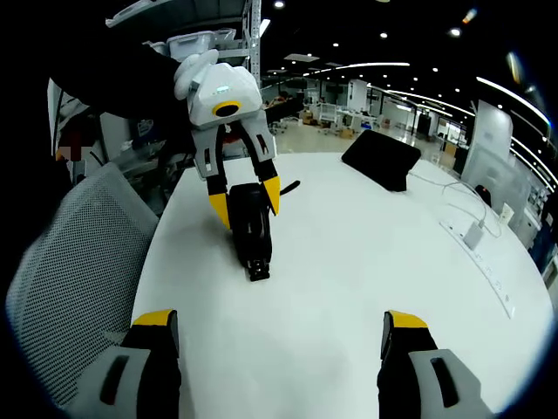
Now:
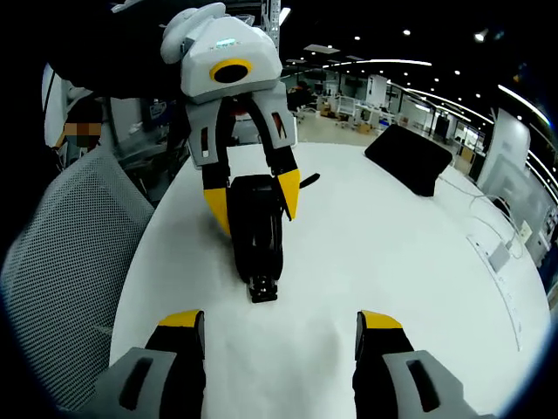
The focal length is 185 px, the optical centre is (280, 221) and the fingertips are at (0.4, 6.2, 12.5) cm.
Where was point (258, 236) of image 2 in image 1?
[252, 224]
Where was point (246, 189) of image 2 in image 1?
[240, 194]
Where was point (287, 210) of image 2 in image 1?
[272, 208]
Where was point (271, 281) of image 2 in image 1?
[264, 262]
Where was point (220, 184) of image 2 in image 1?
[220, 190]
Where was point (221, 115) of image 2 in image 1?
[219, 138]
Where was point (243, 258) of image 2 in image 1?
[241, 245]
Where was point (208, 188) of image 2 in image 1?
[212, 194]
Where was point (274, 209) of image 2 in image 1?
[262, 207]
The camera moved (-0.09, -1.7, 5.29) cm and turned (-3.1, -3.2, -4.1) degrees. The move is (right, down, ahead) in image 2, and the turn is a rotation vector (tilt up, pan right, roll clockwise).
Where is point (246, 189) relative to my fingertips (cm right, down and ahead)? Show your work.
In image 1: (240, 194)
Lens distortion: small
Without the rotation = (240, 194) rotated by (3.1, 3.2, 4.1) degrees = (253, 182)
Disparity in x = 253 - 246 = 7 px, too small to triangulate
Depth ~ 15.2 cm
Right of the camera = (x - centre x) * depth / focal length = (246 - 280) * 15.2 / 185 = -2.8 cm
Down from the camera = (y - centre y) * depth / focal length = (189 - 221) * 15.2 / 185 = -2.6 cm
From the fingertips = (right, down, depth) - fingertips = (-2.8, -2.6, 15.2) - (0.4, 6.2, 12.5) = (-3.2, -8.8, 2.7) cm
Is that point where the fingertips would close? no
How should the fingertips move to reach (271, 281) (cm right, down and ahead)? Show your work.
In image 1: (264, 262)
Lens distortion: small
Without the rotation = (264, 262) rotated by (3.1, 3.2, 4.1) degrees = (272, 251)
Disparity in y = 251 - 281 = -30 px
Pixels from centre = 251 - 221 = 30 px
Depth = (focal length * move down - pixels from centre * move ahead) / disparity = (185 * (-1.7) - 30 * 5.29) / (-30) = (-314.5 - 158.7) / (-30) = -473.2 / (-30) = 15.8 cm
Right of the camera ~ -0.8 cm
Down from the camera ~ 5.3 cm
From the fingertips = (right, down, depth) - fingertips = (-0.8, 5.3, 15.8) - (0.4, 6.2, 12.5) = (-1.2, -0.9, 3.3) cm
Is that point where the fingertips would close? no
